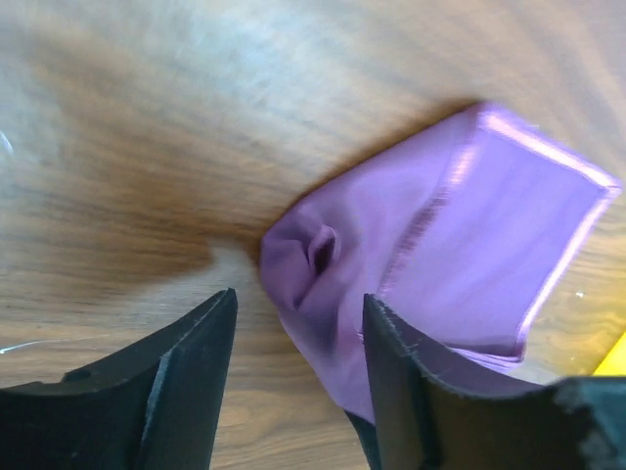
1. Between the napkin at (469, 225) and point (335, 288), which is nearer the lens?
point (335, 288)
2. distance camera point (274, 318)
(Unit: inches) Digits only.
7.6
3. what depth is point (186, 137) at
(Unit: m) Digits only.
0.134
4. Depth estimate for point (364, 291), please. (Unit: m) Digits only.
0.201
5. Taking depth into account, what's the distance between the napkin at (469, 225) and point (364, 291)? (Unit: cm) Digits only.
8.3
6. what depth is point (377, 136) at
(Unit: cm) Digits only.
17.2
